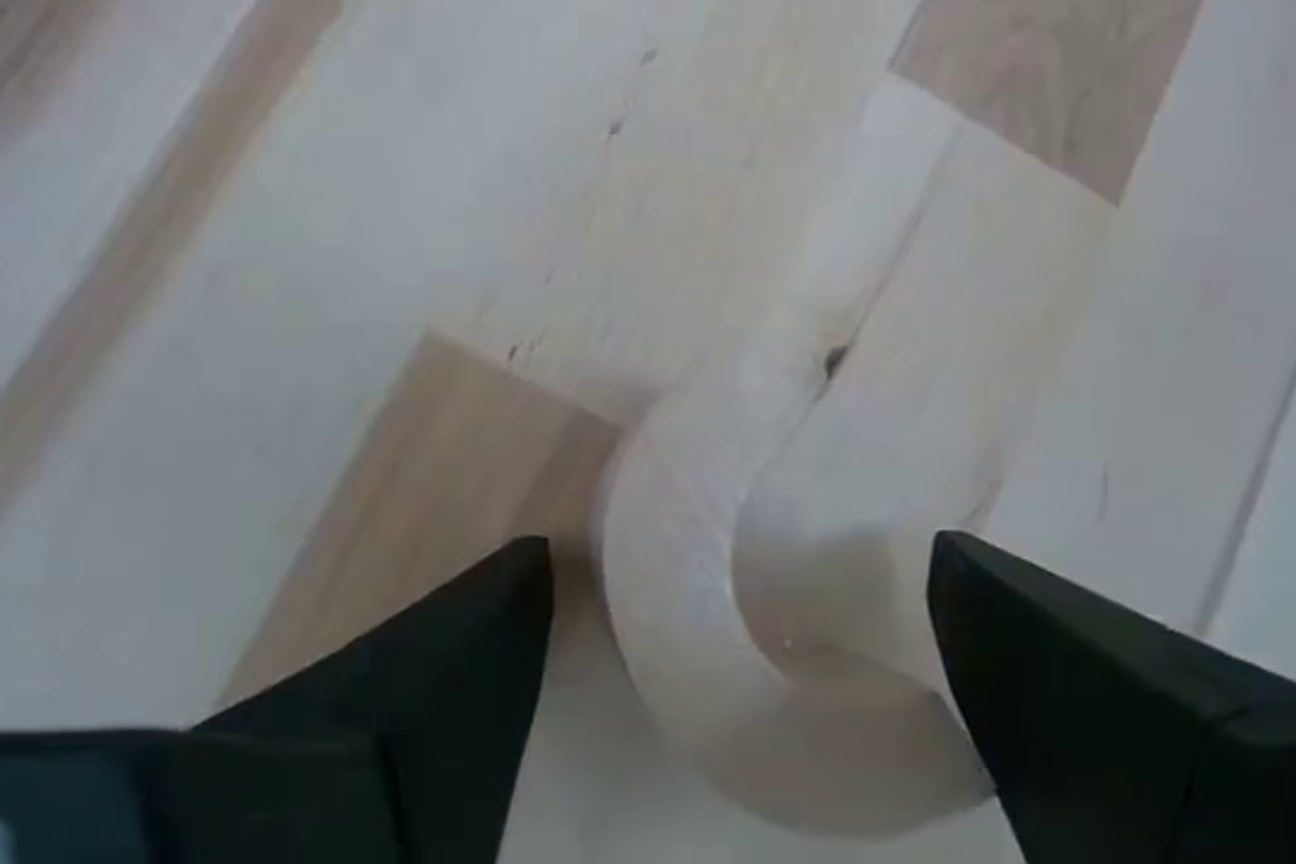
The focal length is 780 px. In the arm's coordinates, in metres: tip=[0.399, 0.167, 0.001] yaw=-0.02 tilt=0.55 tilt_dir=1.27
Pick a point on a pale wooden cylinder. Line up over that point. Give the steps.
Pale wooden cylinder: at (685, 630)
Where the gripper would land: (736, 567)
Offset right in the image ≈ -0.012 m
Offset up in the image ≈ -0.007 m
Image right, in the arm's axes = (cos(yaw), sin(yaw)) = (cos(-0.02), sin(-0.02)) = (1.000, -0.020)
Image up, in the arm's axes = (-sin(yaw), cos(yaw)) = (0.020, 1.000)
Move = offset right × image right + offset up × image up = -0.012 × (1.000, -0.020) + (-0.007) × (0.020, 1.000) = (-0.012, -0.007) m
New position = tip + move = (0.399, 0.167) + (-0.012, -0.007) = (0.387, 0.160) m
Distance to move = √((-0.012)² + (-0.007)²) = 0.014 m
Lined up already (within 0.02 m)? 0.014 < 0.02, so yes
